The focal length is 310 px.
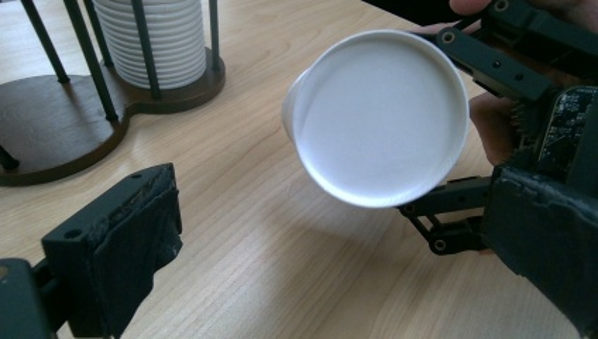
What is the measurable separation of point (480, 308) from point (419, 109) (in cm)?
14.0

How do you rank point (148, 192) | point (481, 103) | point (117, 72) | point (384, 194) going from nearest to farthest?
1. point (148, 192)
2. point (384, 194)
3. point (481, 103)
4. point (117, 72)

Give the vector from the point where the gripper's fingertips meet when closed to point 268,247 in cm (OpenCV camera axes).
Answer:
(-2.8, 3.9, 7.0)

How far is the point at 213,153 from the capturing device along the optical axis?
22.8 centimetres

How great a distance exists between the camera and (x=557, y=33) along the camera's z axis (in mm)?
130

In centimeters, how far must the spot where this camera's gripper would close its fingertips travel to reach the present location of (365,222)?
10.2

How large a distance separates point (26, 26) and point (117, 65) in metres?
0.15

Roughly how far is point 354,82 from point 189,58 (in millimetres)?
190

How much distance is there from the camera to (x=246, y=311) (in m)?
0.16

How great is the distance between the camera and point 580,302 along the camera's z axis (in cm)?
6.4

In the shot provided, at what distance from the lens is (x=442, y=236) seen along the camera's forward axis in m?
0.15

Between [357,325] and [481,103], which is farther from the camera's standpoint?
[481,103]

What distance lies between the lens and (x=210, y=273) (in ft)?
0.56

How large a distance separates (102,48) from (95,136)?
93 millimetres

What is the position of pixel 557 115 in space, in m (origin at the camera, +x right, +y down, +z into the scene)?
(0.101, -0.021, 0.118)

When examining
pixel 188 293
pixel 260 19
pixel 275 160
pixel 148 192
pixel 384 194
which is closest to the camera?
pixel 148 192

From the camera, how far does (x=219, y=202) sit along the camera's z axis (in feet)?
0.66

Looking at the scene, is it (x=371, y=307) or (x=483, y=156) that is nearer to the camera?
(x=371, y=307)

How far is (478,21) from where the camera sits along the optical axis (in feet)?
0.50

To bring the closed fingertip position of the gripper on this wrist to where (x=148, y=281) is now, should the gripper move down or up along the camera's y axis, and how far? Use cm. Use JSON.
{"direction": "down", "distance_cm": 2.0}

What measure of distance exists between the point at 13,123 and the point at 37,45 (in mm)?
132

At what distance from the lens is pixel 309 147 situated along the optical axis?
0.11 metres

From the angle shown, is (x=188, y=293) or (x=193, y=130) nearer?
(x=188, y=293)

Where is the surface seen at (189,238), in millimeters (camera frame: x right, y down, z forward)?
(-65, 40, 181)

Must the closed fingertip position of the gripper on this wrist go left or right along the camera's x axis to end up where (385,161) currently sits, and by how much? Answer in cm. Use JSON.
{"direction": "right", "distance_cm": 2.0}

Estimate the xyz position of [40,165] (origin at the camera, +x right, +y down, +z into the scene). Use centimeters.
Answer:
(-16.0, -0.2, 18.7)

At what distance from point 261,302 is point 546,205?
136 millimetres
